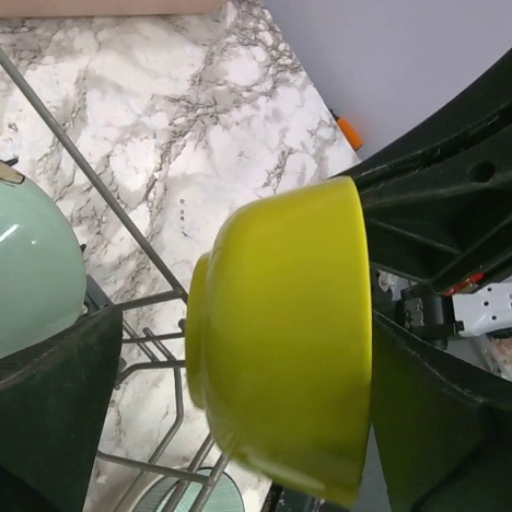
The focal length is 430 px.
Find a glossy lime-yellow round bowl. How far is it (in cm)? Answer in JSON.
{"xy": [279, 317], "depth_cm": 11.6}
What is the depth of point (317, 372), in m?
0.113
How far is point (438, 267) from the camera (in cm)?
19.8
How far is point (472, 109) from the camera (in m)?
0.163
